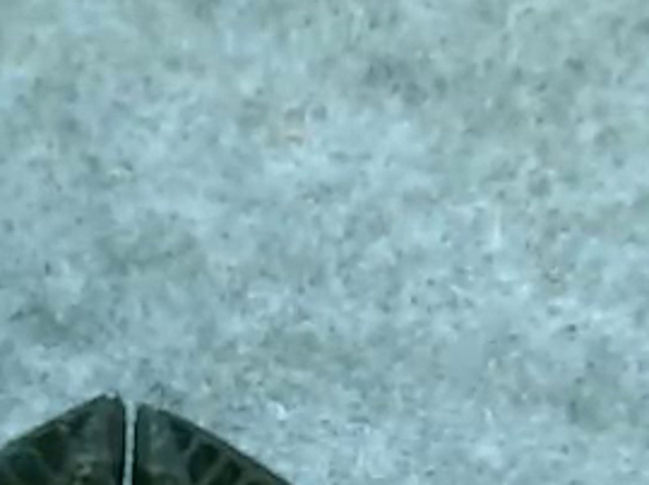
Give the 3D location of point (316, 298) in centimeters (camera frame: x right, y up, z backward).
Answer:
(-0.1, -0.7, -13.9)

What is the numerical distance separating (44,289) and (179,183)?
0.022 metres

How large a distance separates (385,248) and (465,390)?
0.067 ft

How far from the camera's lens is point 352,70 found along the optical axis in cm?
14.3

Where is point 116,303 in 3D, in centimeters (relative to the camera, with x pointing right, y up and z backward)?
(-2.6, -0.8, -13.5)

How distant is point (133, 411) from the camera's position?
13.4cm

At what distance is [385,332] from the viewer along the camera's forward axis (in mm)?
140

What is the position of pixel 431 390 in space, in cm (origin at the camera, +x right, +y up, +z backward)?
(1.3, -1.9, -14.0)

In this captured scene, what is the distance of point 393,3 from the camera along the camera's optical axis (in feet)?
0.477

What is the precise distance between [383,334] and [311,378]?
11mm

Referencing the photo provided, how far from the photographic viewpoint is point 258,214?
139 millimetres

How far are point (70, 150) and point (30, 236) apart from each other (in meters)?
0.012

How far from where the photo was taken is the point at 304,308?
13.9 cm

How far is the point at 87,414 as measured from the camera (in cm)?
12.0

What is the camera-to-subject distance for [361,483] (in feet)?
0.450

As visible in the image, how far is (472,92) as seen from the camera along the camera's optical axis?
0.478ft
